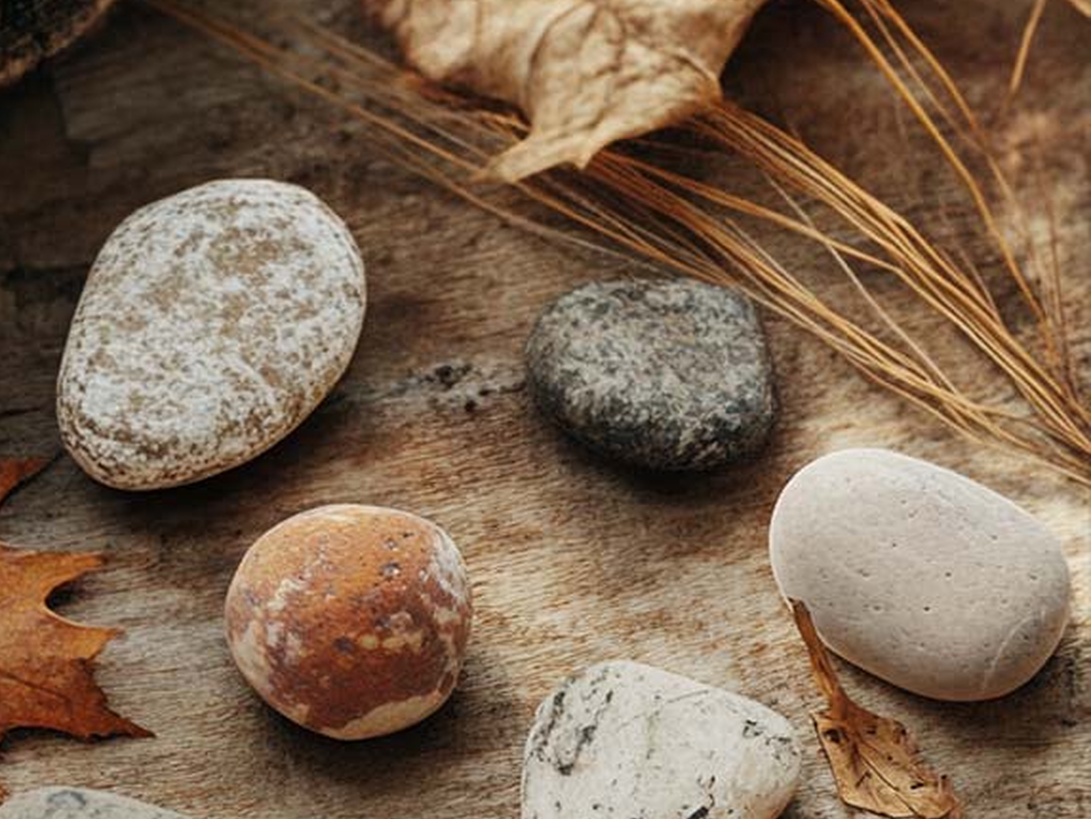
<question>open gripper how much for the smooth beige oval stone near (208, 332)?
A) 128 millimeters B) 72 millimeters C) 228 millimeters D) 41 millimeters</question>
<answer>D</answer>
